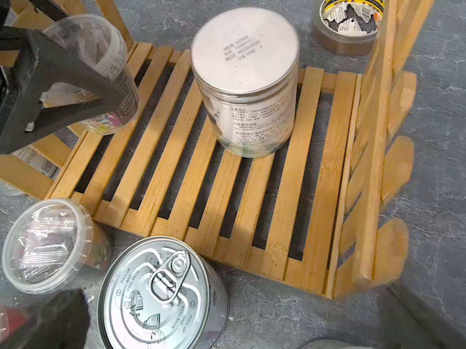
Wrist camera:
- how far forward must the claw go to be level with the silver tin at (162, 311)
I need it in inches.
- 2.7 in
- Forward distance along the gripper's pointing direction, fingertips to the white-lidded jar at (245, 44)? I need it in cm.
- 18.7 cm
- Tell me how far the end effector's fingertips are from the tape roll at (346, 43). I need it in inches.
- 13.5 in
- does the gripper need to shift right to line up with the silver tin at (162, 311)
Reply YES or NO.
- NO
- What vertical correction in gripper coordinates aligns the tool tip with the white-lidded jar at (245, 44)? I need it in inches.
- up 1.5 in
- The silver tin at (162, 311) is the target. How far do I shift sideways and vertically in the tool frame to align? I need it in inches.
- left 1.8 in, down 3.8 in
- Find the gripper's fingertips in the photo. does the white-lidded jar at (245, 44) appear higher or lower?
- higher
